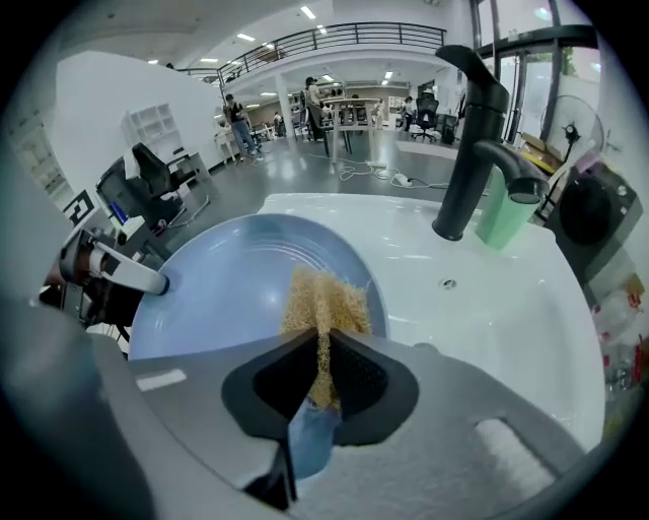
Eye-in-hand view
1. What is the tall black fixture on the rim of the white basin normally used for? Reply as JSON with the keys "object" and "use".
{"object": "faucet", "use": "dispensing water"}
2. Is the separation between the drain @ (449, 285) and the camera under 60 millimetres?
no
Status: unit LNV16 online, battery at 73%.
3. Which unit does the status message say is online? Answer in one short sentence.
The unit online is LNV16.
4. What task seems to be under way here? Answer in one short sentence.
The gripper seems to be scrubbing a blue plate at a sink.
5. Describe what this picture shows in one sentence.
A gripper holds a tan, porous scrubber against a blue plate beside a white basin with a black faucet, in a large open office with chairs and people in the background.
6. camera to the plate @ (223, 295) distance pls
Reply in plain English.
The distance from the camera to the plate @ (223, 295) is 154 millimetres.
